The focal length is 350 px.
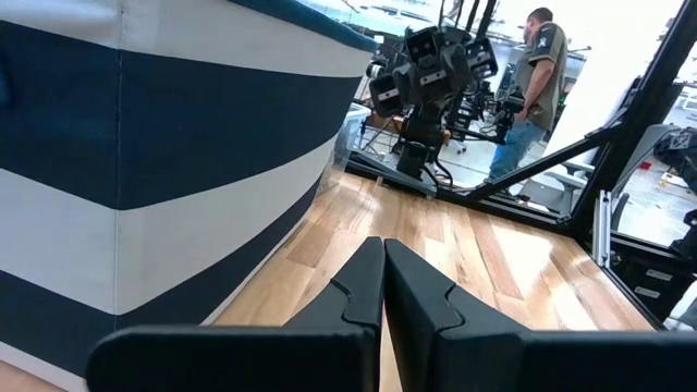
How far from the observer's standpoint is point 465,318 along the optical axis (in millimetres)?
60

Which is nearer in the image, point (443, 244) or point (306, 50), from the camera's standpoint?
point (306, 50)

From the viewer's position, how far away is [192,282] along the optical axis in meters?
0.243

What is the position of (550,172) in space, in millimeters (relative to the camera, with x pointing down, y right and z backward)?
(-57, 425, -749)

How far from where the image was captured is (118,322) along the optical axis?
18.7 centimetres

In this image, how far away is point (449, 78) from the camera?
51.8 centimetres

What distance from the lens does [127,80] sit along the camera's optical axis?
132 mm

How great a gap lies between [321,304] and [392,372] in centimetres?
27.1

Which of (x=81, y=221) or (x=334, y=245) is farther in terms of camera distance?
(x=334, y=245)

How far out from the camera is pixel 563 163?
0.737 metres

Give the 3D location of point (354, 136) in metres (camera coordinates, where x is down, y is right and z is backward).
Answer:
(-0.121, 0.006, -0.682)

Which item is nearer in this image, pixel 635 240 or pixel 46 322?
pixel 46 322

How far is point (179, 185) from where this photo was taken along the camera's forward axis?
0.590 feet

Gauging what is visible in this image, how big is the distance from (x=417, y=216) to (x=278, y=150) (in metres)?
0.442

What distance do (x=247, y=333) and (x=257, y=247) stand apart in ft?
1.021

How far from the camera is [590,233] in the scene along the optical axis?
0.748 m

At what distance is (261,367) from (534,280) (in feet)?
1.955

